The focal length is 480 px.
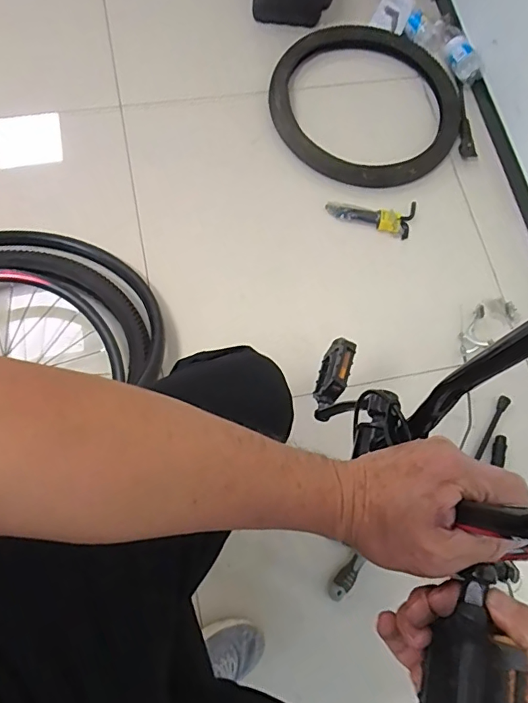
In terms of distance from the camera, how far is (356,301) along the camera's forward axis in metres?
1.122

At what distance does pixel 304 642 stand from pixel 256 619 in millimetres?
98

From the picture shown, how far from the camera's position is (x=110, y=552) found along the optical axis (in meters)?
0.470

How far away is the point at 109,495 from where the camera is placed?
0.804ft

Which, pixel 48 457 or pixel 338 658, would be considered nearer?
pixel 48 457

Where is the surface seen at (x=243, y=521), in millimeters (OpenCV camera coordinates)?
(-12, 102, 288)

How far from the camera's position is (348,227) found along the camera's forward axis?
1135mm

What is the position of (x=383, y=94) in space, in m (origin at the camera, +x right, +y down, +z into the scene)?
(0.307, -0.664, 1.236)

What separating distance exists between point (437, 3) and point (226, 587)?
158.1 centimetres

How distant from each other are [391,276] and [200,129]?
598 mm

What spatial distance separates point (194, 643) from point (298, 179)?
3.276 ft

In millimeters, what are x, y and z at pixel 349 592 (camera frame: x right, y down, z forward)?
(156, 440, 874)

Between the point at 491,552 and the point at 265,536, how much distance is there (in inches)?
28.35

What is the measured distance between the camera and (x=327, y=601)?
0.879 metres

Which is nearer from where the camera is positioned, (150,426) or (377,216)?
(150,426)

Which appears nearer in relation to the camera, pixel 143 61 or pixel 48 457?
pixel 48 457

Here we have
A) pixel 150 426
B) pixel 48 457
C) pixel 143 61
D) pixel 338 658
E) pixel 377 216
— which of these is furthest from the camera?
pixel 143 61

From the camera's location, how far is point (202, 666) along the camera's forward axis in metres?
0.461

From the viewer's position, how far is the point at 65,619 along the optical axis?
1.478 ft

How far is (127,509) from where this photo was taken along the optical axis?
0.254m

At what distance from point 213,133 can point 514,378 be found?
0.911 m

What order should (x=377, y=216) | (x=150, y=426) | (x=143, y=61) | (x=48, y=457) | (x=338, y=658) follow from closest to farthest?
(x=48, y=457)
(x=150, y=426)
(x=338, y=658)
(x=377, y=216)
(x=143, y=61)

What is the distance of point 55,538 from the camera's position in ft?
0.823
